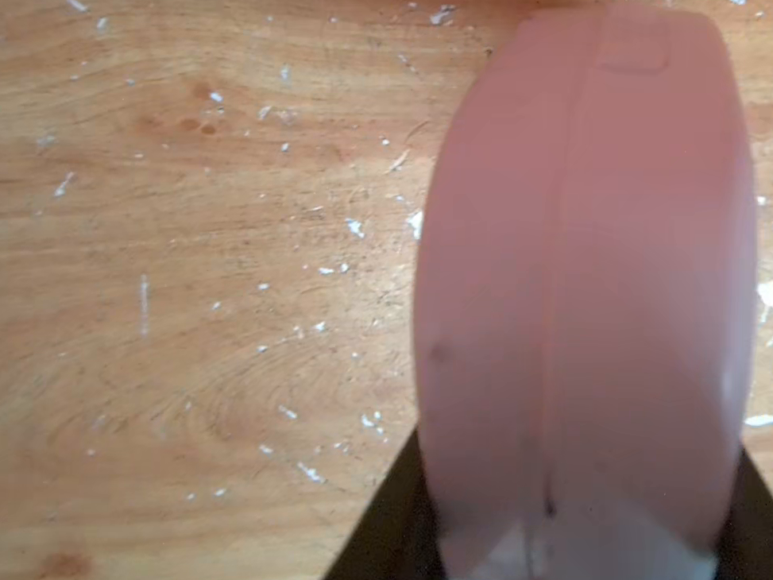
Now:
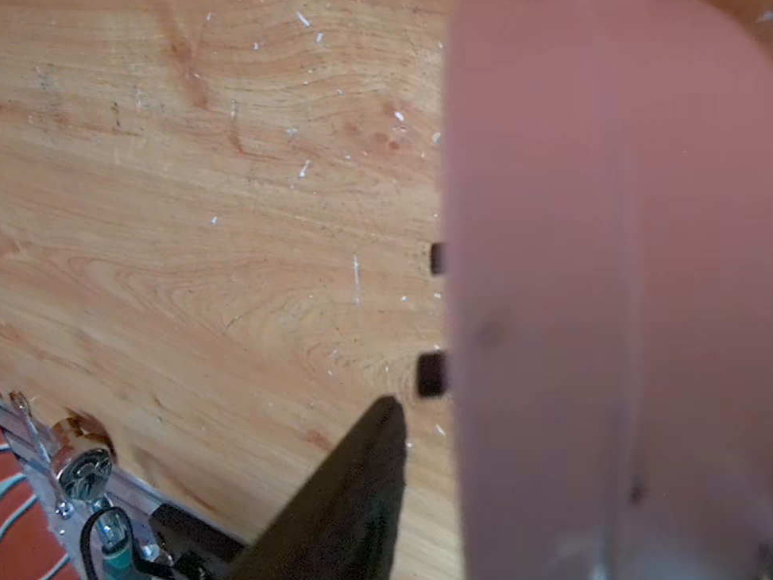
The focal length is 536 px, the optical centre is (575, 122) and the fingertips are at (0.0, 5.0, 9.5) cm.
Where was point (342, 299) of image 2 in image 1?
[118, 340]
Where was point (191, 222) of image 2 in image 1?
out of view
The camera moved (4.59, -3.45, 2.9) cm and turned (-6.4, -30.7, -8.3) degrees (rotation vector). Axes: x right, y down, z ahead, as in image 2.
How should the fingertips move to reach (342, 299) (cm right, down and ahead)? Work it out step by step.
In image 1: (118, 340)
Lens distortion: small
Without the rotation = (118, 340) rotated by (6.4, 30.7, 8.3) degrees = (474, 198)
Shift in x = 474 - 342 = 132 px
Pixels from centre = 474 - 575 = -101 px
Depth = (focal length · move right - pixels from centre · move ahead) / shift = (536 · 4.59 - (-101) · 2.9) / 132 = (2460.24 - (-292.9)) / 132 = 2753.14 / 132 = 20.9 cm
Right of the camera ≈ -9.1 cm
Down from the camera ≈ 6.5 cm
Offset = (right, down, depth) - fingertips = (-9.1, 6.5, 20.9) - (0.0, 5.0, 9.5) = (-9.1, 1.5, 11.4) cm
Between the fingers? no
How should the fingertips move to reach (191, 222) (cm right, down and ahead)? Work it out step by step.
In image 1: out of view, so can't triangulate
Depth ≈ 22.9 cm
Right of the camera ≈ -16.5 cm
Down from the camera ≈ 4.0 cm
Offset = (right, down, depth) - fingertips = (-16.5, 4.0, 22.9) - (0.0, 5.0, 9.5) = (-16.5, -1.0, 13.4) cm
Between the fingers? no
